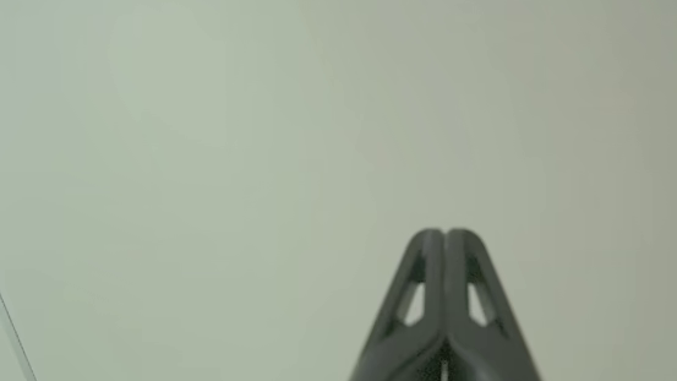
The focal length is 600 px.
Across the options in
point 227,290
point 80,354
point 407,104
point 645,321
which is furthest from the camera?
point 80,354

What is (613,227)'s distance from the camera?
739mm

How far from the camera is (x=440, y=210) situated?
779mm

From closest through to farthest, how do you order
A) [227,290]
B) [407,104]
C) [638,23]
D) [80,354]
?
[638,23]
[407,104]
[227,290]
[80,354]

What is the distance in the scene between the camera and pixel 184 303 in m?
0.94

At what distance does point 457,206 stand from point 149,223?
1.383ft

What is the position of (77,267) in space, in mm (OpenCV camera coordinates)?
(-372, 113, 940)

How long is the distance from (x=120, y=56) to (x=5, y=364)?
0.61 meters

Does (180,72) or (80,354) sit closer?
(180,72)

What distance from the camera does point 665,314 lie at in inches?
30.84

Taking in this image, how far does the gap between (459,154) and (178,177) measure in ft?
1.21

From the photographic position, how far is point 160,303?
0.94 metres

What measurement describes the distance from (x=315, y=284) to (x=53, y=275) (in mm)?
388

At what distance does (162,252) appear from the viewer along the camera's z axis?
0.90 m

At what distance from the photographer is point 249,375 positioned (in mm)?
983

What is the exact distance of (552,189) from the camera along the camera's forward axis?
73.3 centimetres

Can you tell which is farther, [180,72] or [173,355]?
[173,355]

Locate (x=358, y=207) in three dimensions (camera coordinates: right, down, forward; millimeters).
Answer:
(26, 23, 804)

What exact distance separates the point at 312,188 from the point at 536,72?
319 millimetres

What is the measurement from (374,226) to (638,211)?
13.74 inches

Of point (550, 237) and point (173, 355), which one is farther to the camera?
point (173, 355)

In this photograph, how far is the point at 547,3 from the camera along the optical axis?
63.6 cm

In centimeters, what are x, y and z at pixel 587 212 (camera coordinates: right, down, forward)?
(32.0, 2.8, 73.9)
